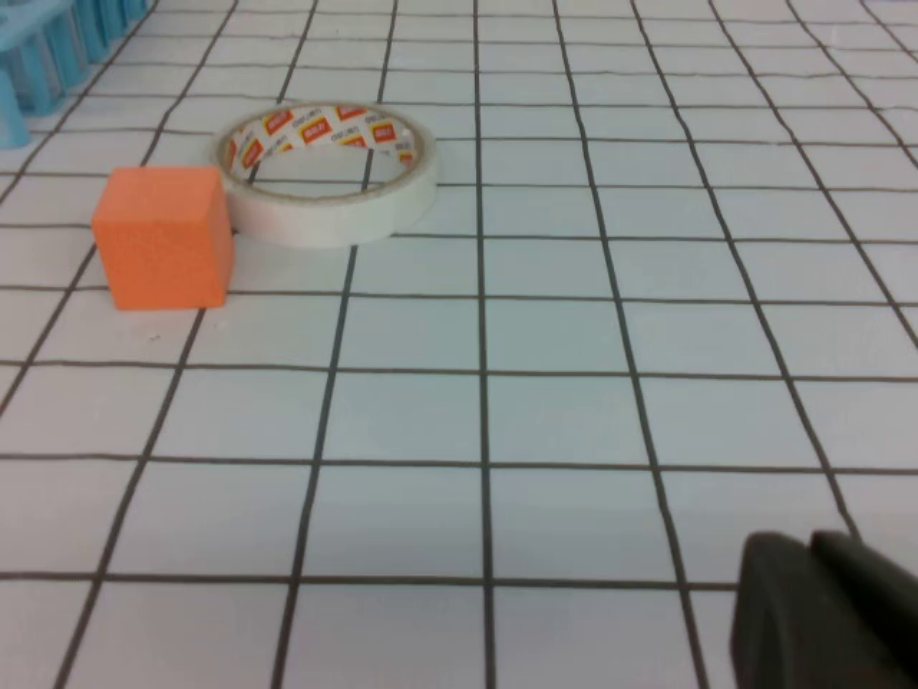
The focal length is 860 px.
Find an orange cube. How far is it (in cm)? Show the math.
Location: (161, 221)
Opposite edges: (160, 168), (165, 307)
Size in the image = sqrt((165 - 160)^2 + (307 - 168)^2) = 139 px
Real size: about 4.5 cm
Depth = focal length * real size / size in the image = 860 * 4.5 / 139 = 27.8 cm
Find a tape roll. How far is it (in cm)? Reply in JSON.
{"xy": [281, 218], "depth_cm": 30.5}
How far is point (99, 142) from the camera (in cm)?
36.2
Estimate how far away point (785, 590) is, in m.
0.095
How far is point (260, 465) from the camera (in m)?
0.236
